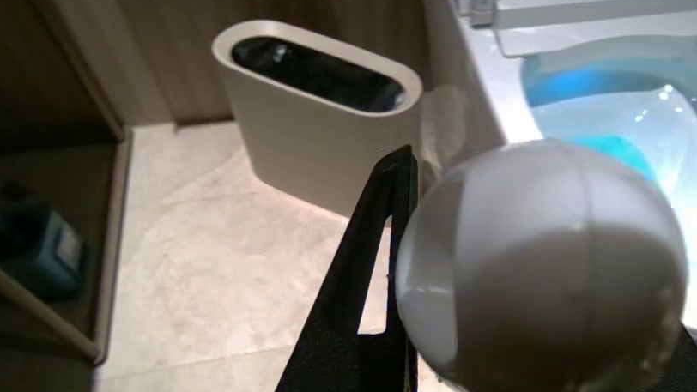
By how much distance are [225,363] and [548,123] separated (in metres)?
0.616

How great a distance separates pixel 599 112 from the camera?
0.784 m

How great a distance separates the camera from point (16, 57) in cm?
99.6

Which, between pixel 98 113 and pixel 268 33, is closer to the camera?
pixel 268 33

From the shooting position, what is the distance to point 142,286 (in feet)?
3.218

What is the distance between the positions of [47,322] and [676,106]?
36.05 inches

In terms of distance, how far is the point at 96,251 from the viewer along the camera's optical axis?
39.66 inches

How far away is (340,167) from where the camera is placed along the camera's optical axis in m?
0.896

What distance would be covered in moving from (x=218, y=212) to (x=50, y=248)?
264 mm

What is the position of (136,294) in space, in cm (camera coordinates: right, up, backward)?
(-34.3, -16.2, -97.4)

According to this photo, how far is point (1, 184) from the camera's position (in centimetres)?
111.7

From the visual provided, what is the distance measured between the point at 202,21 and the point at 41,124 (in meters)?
0.400

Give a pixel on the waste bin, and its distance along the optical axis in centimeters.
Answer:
(317, 110), 79.1 centimeters

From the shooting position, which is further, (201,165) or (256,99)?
(201,165)

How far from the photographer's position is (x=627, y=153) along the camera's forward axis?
2.563ft

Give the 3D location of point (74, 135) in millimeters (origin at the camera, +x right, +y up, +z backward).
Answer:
(-518, 118, -1143)

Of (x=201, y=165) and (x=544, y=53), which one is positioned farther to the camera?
(x=201, y=165)

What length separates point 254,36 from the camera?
2.906 feet
